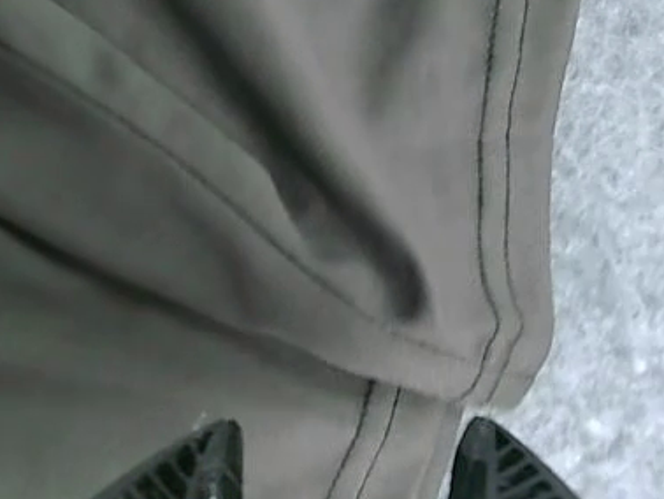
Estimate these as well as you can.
Operator: 20cm — is pixel 322,473 closer than that to the camera?
A. No B. Yes
Robot: B.
Operator: Tell me how far into the scene the olive shirt @ 118,199 sits, measured from the camera.
A. 75.5cm B. 17.3cm C. 36.1cm D. 157.6cm
Robot: B.
Operator: Determine the distance from the olive shirt @ 118,199 to pixel 267,151.
A. 2.4cm B. 3.4cm
Robot: B.
Operator: Distance between pixel 489,264 and pixel 187,341 please
A. 58.1cm B. 28.6cm C. 6.9cm D. 14.0cm
Robot: C.
